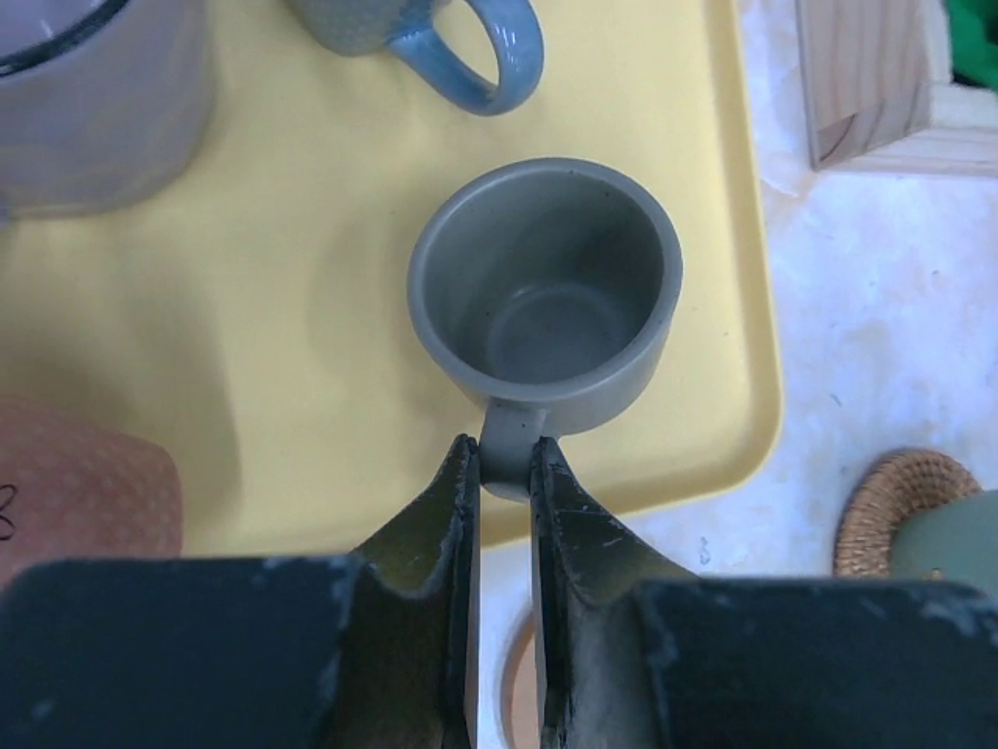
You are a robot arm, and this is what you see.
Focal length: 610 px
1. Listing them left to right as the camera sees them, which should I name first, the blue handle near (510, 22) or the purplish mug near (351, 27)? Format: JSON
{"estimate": "the purplish mug"}
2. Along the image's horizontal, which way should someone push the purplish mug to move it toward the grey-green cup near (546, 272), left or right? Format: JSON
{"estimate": "right"}
